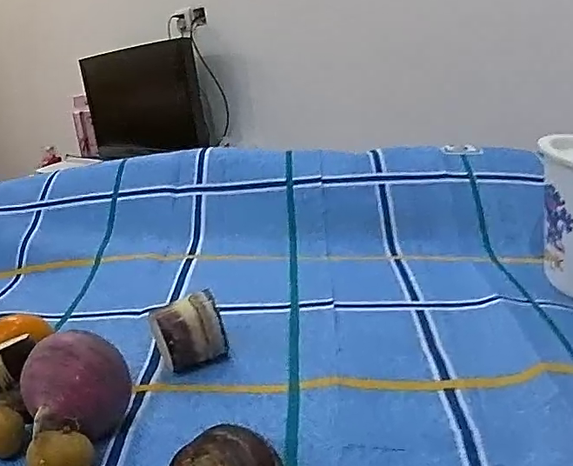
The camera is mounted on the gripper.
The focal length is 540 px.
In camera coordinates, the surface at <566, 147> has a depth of 33.7 centimetres.
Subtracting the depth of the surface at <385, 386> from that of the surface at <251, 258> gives 15.5 centimetres.
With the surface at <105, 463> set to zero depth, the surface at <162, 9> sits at 179.9 centimetres.
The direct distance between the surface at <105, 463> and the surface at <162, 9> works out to 210.7 centimetres.
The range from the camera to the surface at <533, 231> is 40.1 centimetres.
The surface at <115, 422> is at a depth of 21.8 centimetres.
